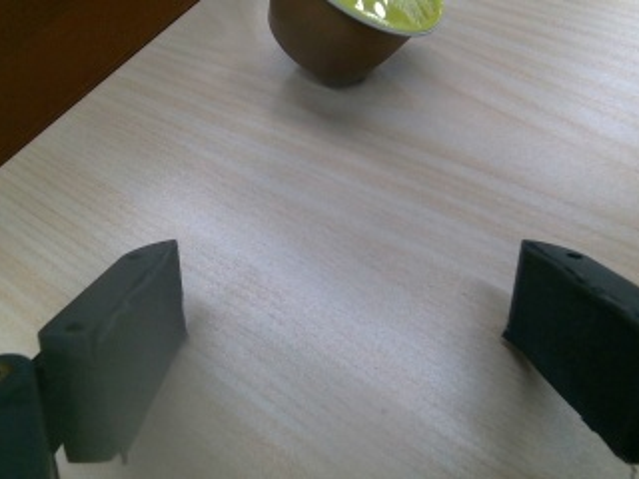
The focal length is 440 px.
**Question:** Point (368, 118) is how far from the camera? Roughly is fine.
**Answer:** I'd estimate 14 cm.

**Question:** Estimate the camera's range to point (406, 136). Roughly is fine.
**Answer:** Close to 14 cm.

**Question:** Which is farther out, point (286, 294) or point (136, 288)?
**Answer:** The farther one is point (286, 294).

**Question:** Estimate the camera's range to point (46, 290). Roughly is fine.
**Answer:** Roughly 11 cm.

